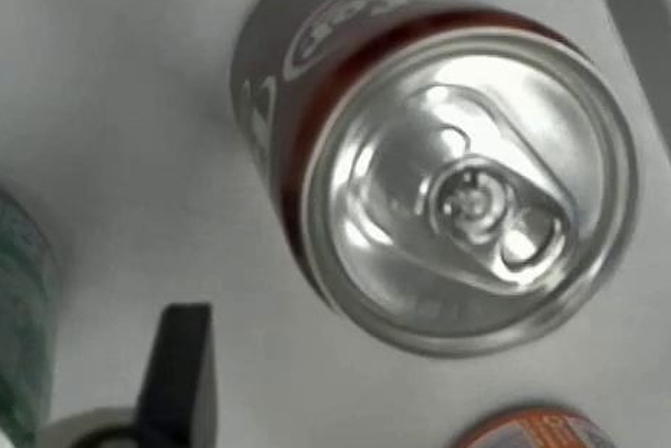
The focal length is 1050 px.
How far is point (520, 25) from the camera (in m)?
0.154
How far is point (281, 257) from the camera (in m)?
0.269
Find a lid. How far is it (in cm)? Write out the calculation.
Position in the image: (473, 170)
Opposite edges: (304, 191), (632, 191)
Size in pixels = 632 - 304 = 328 px
True size ≈ 5.1 cm
Distance = focal length × true size / size in pixels = 1050 × 5.1 / 328 = 16.3 cm
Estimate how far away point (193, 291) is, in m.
0.269
